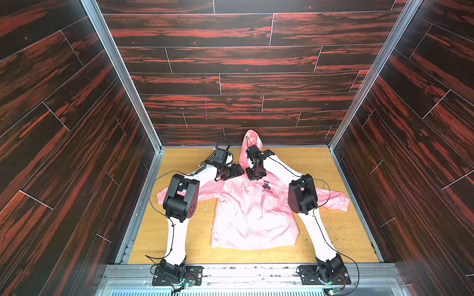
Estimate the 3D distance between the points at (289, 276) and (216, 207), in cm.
44.4
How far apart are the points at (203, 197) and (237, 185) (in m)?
0.20
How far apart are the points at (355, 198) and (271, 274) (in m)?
0.65
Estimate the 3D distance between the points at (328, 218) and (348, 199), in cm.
15.9
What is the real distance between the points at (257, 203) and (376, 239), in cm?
60.1
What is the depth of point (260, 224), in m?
0.87
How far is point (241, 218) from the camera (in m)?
0.90
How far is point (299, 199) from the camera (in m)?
0.64
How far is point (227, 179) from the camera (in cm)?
94.3
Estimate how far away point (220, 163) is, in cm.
83.7
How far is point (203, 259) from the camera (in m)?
0.80
